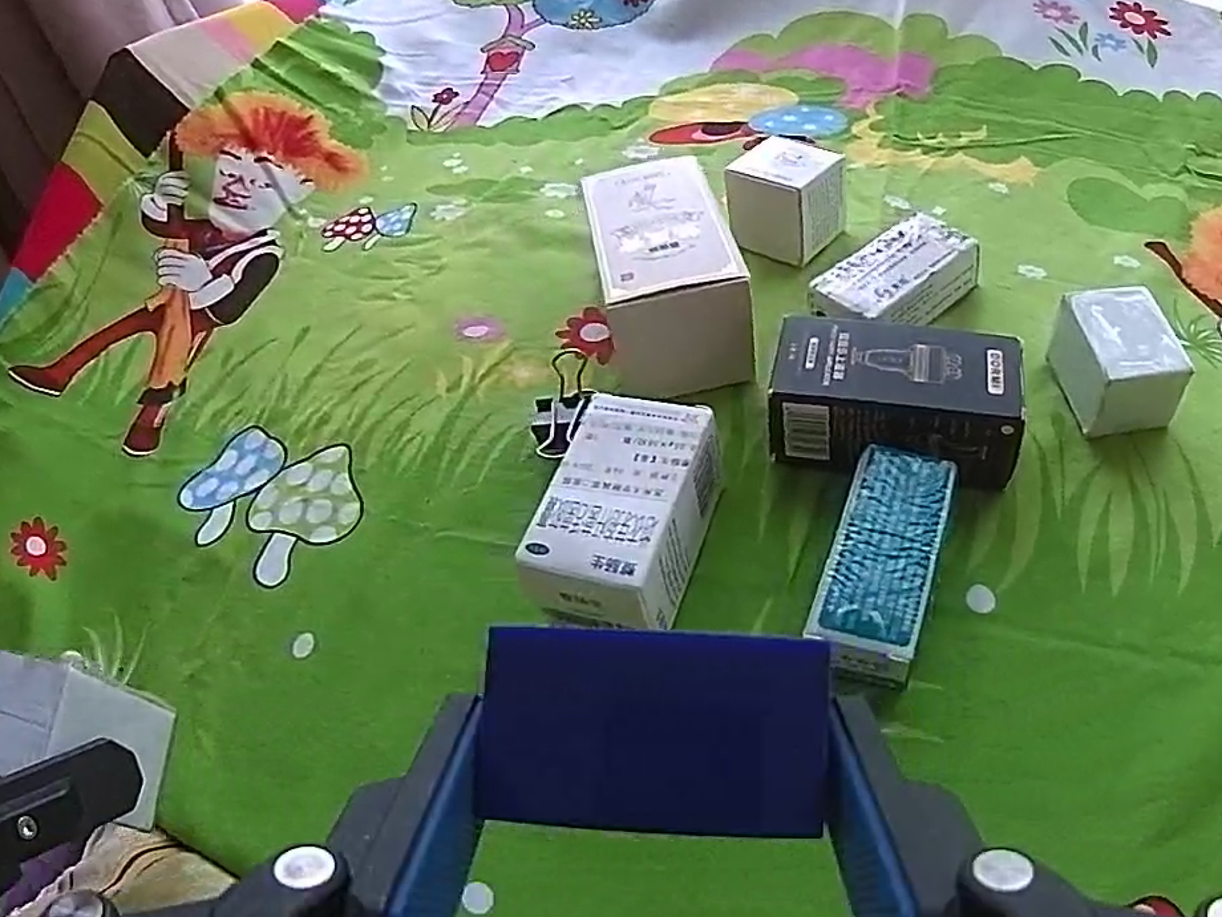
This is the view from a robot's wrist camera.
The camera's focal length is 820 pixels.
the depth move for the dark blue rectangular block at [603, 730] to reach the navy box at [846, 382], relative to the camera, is farther
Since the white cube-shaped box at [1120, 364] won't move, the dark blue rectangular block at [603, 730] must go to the right in the image to meet it.
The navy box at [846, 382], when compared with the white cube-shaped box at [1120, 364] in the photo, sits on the left.
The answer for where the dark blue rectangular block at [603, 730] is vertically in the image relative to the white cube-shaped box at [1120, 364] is down.
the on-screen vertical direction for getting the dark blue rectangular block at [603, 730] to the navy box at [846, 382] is up
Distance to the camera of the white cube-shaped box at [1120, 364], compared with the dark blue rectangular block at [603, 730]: farther.
